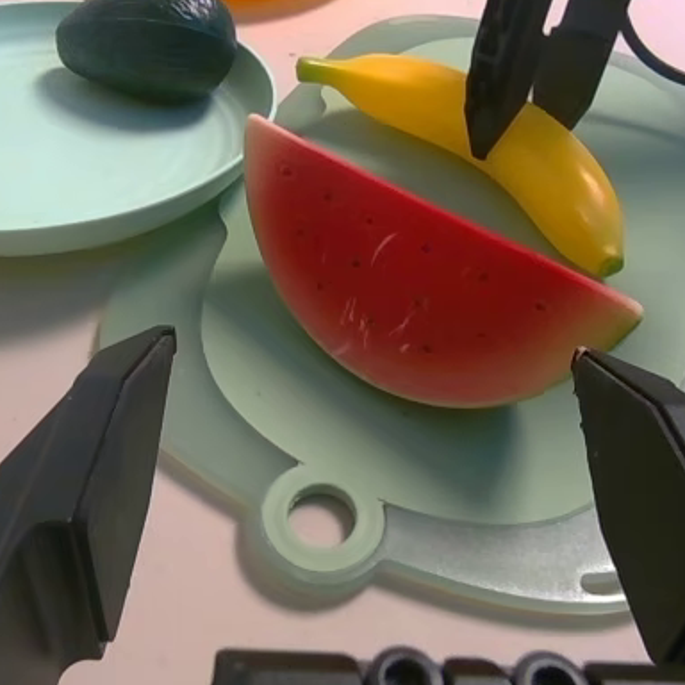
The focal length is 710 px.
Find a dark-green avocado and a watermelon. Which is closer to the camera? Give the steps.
Dark-green avocado: pixel (156, 36), depth ~ 29.4 cm
Watermelon: pixel (436, 309), depth ~ 18.3 cm
Comparison: 18.3 < 29.4
Closer to the camera: watermelon
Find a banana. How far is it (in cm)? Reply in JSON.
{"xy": [416, 95], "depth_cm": 29.7}
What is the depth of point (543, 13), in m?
0.25
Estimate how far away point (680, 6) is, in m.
0.41
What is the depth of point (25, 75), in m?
0.33
